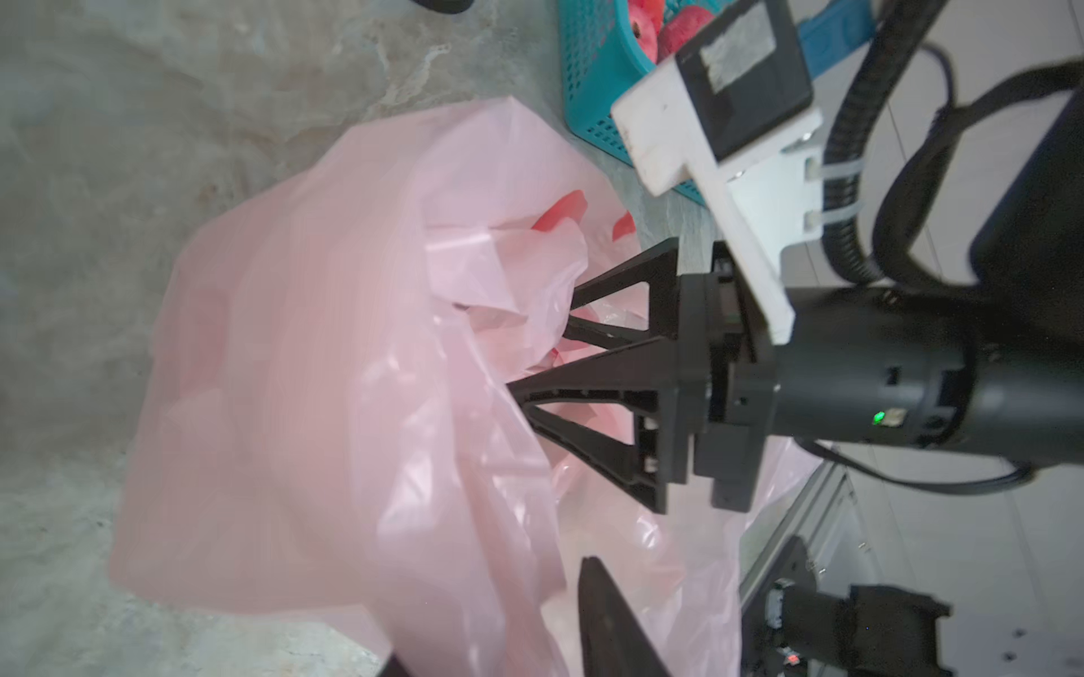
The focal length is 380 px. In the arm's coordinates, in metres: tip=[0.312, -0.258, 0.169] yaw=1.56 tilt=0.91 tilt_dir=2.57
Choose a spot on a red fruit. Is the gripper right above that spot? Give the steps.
Red fruit: pixel (645, 29)
Going straight down, the gripper lands at: (529, 565)
Gap right in the image: about 0.173 m
Gap up in the image: about 0.372 m
Image right, in the arm's axes = (cos(yaw), sin(yaw)) = (cos(1.56), sin(1.56)) = (0.011, 1.000)
Image up, in the arm's axes = (-sin(yaw), cos(yaw)) = (-1.000, 0.011)
Move = gap right * image right + gap up * image up = 0.173 * (0.011, 1.000) + 0.372 * (-1.000, 0.011) = (-0.370, 0.177) m
New position = tip + move = (0.312, -0.258) + (-0.370, 0.177) = (-0.058, -0.081) m
Distance to move = sqrt((-0.370)^2 + 0.177^2) = 0.410 m
Lined up (within 0.02 m)? 0.410 >= 0.02, so no
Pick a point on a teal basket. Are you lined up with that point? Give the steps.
Teal basket: pixel (604, 60)
Going straight down, the gripper lands at: (529, 565)
Gap right in the image: about 0.123 m
Gap up in the image: about 0.310 m
Image right, in the arm's axes = (cos(yaw), sin(yaw)) = (cos(1.56), sin(1.56)) = (0.011, 1.000)
Image up, in the arm's axes = (-sin(yaw), cos(yaw)) = (-1.000, 0.011)
Move = gap right * image right + gap up * image up = 0.123 * (0.011, 1.000) + 0.310 * (-1.000, 0.011) = (-0.309, 0.126) m
New position = tip + move = (0.312, -0.258) + (-0.309, 0.126) = (0.003, -0.132) m
Distance to move = sqrt((-0.309)^2 + 0.126^2) = 0.334 m
Lined up (within 0.02 m)? 0.334 >= 0.02, so no
